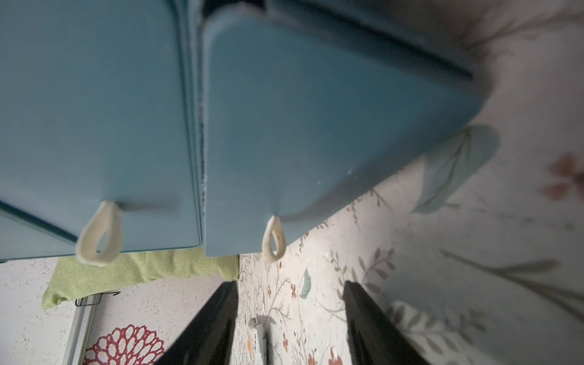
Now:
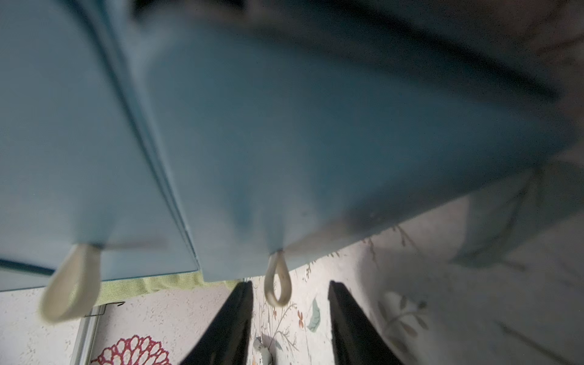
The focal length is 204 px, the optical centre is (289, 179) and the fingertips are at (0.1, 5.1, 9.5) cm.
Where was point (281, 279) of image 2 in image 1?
[277, 239]
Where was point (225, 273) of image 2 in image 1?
[228, 247]
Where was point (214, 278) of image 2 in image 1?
[218, 252]
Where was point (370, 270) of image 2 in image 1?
[353, 233]
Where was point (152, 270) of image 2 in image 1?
[161, 241]
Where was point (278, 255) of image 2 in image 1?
[275, 218]
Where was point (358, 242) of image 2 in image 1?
[343, 210]
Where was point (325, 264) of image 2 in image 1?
[315, 236]
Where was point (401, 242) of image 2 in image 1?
[377, 204]
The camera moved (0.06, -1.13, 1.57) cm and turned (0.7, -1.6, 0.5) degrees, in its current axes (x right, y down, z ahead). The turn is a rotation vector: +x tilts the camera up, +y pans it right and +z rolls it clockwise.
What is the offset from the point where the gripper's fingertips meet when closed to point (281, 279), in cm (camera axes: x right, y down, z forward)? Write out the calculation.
Same point in image 1: (277, 239)
Lens distortion: small
Corrected for the turn = (277, 239) rotated by (-0.7, 1.6, -0.5) degrees = (283, 242)
Parallax in y = 242 - 279 = -37 px
Pixels from centre = 242 - 179 = 63 px
Depth = (focal length * move down - pixels from centre * move ahead) / parallax = (204 * (-1.13) - 63 * 1.57) / (-37) = (-230.52 - 98.91) / (-37) = -329.43 / (-37) = 8.9 cm
Right of the camera ~ -0.4 cm
Down from the camera ~ 4.1 cm
From the fingertips = (right, down, depth) - fingertips = (-0.4, 4.1, 8.9) - (0.1, 5.1, 9.5) = (-0.5, -1.0, -0.6) cm
Is that point where the fingertips would close? maybe
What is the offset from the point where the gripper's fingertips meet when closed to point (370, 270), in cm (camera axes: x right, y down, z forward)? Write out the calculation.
Same point in image 1: (353, 233)
Lens distortion: small
Corrected for the turn = (353, 233) rotated by (-0.7, 1.6, -0.5) degrees = (360, 236)
Parallax in y = 236 - 270 = -34 px
Pixels from centre = 236 - 179 = 57 px
Depth = (focal length * move down - pixels from centre * move ahead) / parallax = (204 * (-1.13) - 57 * 1.57) / (-34) = (-230.52 - 89.49) / (-34) = -320.01 / (-34) = 9.4 cm
Right of the camera ~ 3.7 cm
Down from the camera ~ 3.9 cm
From the fingertips = (right, down, depth) - fingertips = (3.7, 3.9, 9.4) - (0.1, 5.1, 9.5) = (3.6, -1.2, -0.1) cm
Is that point where the fingertips would close? maybe
